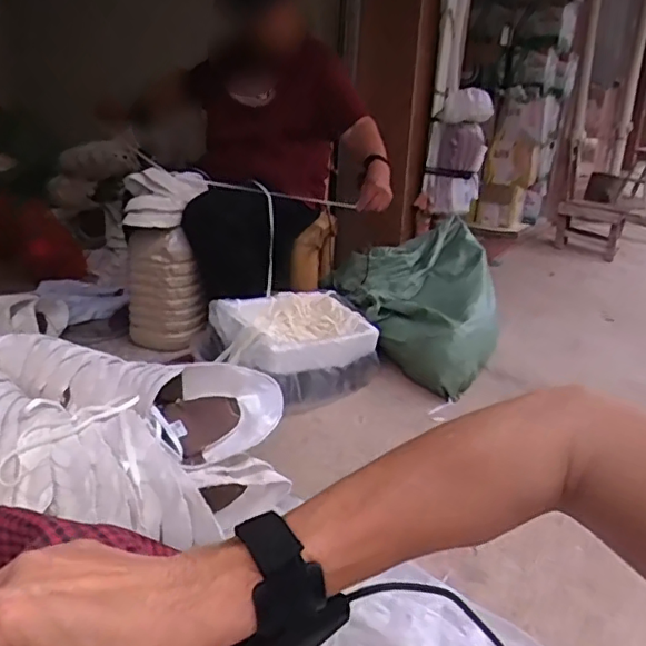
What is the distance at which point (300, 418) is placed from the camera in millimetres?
1398

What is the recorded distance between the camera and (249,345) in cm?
133.8

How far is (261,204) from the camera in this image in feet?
5.182

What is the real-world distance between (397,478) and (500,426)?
6.1 centimetres

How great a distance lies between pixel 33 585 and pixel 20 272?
1911 mm

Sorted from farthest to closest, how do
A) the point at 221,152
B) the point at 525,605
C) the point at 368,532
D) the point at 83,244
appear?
the point at 83,244
the point at 221,152
the point at 525,605
the point at 368,532

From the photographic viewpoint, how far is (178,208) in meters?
1.501

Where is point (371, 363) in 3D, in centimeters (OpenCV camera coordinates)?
(12.0, 9.8, 154.6)

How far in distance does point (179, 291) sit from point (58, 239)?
2.564 feet

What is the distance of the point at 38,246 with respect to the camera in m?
2.045

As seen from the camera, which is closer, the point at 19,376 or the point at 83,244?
the point at 19,376

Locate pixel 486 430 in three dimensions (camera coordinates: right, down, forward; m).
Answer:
(0.086, 0.057, 0.331)

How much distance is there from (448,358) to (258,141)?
2.360 ft

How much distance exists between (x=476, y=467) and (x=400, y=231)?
1785 mm

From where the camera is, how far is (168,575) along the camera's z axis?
30.4 cm

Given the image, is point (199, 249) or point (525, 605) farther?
point (199, 249)

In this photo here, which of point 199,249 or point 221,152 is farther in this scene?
point 221,152

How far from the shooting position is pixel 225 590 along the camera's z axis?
29.7cm

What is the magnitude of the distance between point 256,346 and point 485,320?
0.655 metres

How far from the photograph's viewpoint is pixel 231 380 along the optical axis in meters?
1.022

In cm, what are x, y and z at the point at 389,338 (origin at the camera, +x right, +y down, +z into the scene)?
(17.0, 4.0, 160.9)

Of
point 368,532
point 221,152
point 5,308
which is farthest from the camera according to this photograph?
point 221,152

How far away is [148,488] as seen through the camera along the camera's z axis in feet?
2.593
